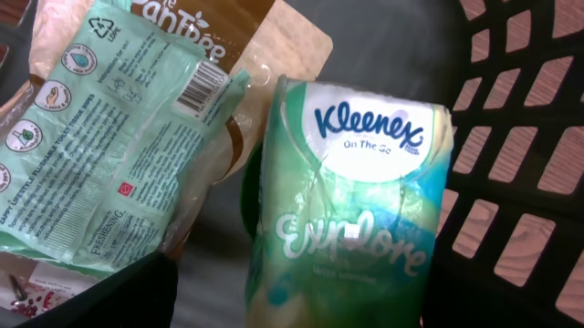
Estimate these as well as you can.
the point at (123, 257) vs the point at (553, 274), which is further away
Return JSON. -> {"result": "point at (123, 257)"}
Give me the depth of the point at (54, 19). Give it in cm. Return JSON. -> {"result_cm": 13.3}
For this image, is the point at (510, 136) less than 20 centimetres away from the camera? Return JSON. -> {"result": true}
Using depth, how far is the point at (510, 136) from the point at (123, 257)? Give it in cm. Return JSON. -> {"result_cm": 18.1}
Which is farther away in this picture, the point at (190, 102) or the point at (400, 169)? Return JSON. -> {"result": "point at (190, 102)"}
What's the camera depth reading for the point at (110, 170)? Give it in cm. Return JSON. -> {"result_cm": 13.1}
Next, the distance between the point at (54, 19) and the point at (190, 102). Give it in cm. Return JSON. -> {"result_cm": 6.9}
